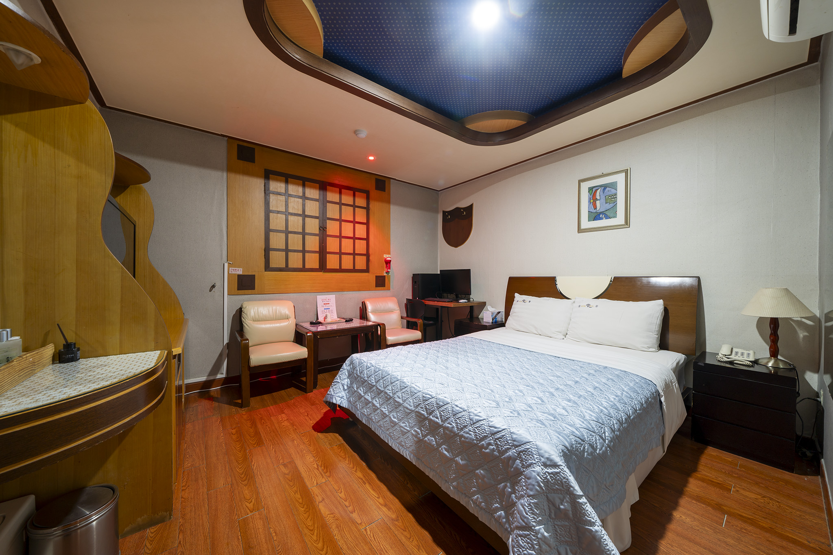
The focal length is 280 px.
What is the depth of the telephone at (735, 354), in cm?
188.0
